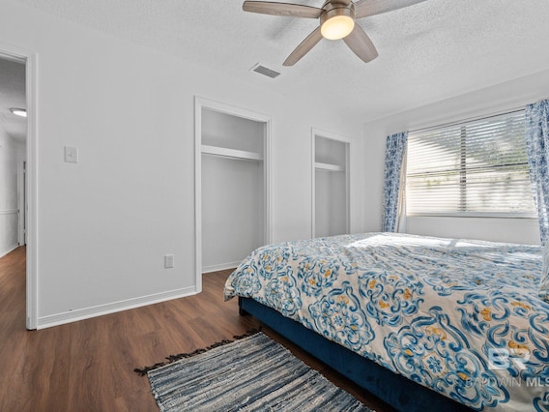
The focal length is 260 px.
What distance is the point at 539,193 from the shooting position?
2.83 meters

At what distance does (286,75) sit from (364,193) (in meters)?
2.49

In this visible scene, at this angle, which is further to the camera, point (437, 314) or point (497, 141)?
point (497, 141)

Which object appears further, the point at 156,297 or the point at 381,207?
the point at 381,207

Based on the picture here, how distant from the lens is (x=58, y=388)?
1346 mm

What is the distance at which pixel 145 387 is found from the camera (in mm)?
1358

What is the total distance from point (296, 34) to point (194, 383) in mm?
2690

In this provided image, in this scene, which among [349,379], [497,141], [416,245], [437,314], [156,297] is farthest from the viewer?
[497,141]

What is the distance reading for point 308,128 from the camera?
3.89m

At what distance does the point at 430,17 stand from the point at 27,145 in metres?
3.29

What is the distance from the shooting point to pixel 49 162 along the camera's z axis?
206 cm

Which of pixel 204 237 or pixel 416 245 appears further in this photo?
pixel 204 237

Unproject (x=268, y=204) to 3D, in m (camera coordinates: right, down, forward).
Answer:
(-0.08, -0.02, 3.40)

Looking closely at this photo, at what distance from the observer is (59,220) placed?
210 cm

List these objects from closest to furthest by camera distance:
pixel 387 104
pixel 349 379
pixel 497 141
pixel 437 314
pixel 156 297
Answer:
pixel 437 314 → pixel 349 379 → pixel 156 297 → pixel 497 141 → pixel 387 104

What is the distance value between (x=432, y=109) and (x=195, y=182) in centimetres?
345

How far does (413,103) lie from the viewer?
385 cm

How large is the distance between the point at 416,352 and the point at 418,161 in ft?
11.9

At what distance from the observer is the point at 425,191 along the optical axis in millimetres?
3889

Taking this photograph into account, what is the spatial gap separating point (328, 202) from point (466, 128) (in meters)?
2.31

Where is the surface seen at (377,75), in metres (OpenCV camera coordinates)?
(1.20, -1.51, 3.06)

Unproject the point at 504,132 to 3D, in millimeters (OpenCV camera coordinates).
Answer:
(2791, -898, 3191)

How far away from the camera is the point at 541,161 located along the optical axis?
283cm
